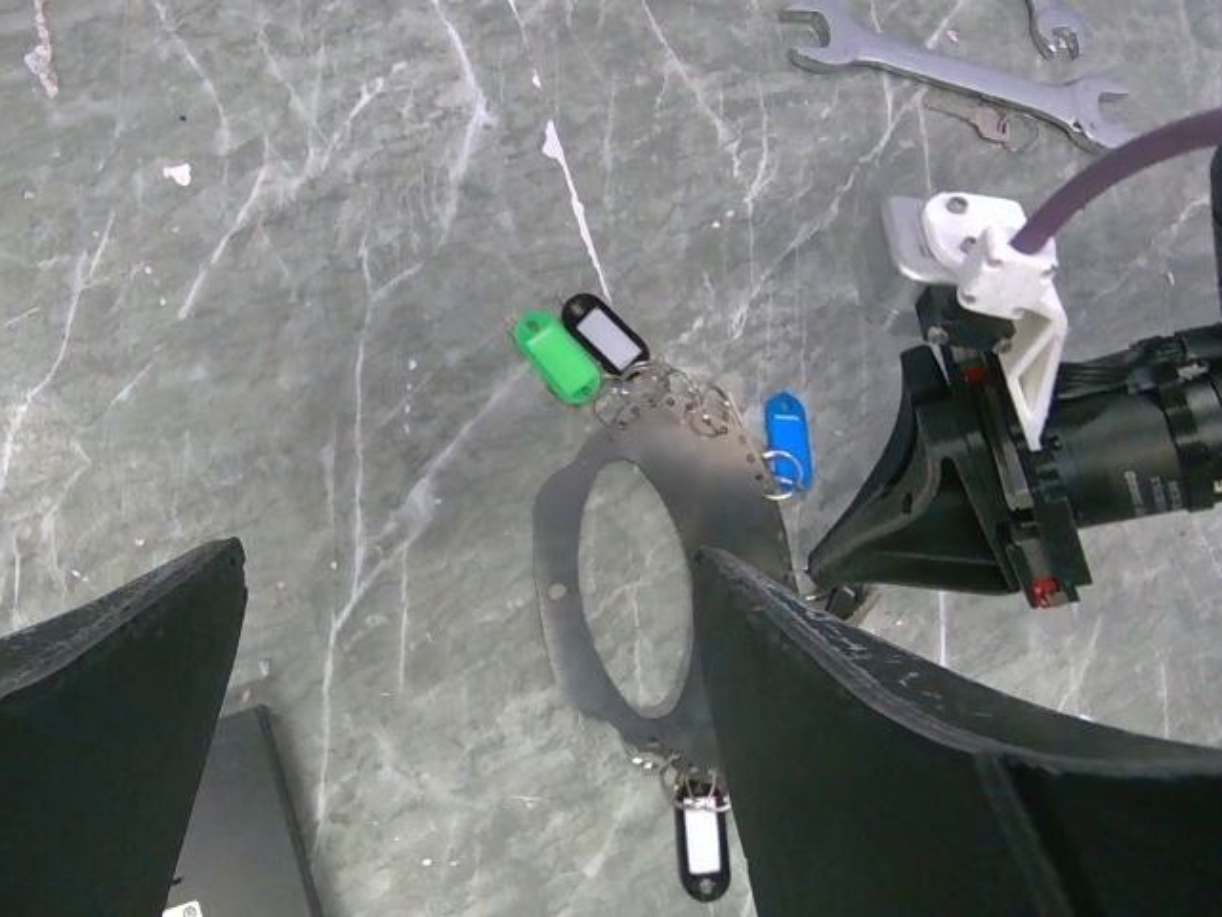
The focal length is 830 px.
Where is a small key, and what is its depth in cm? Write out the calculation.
Pixel: (982, 115)
Endpoints: (942, 99), (1010, 134)
Apparent span = sqrt((1010 - 942)**2 + (134 - 99)**2) = 76 px
Real span ~ 4.4 cm
Distance = focal length * real span / apparent span = 830 * 4.4 / 76 = 48.1 cm
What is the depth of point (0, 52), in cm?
36.6
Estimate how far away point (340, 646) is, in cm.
34.1
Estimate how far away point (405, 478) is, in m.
0.361
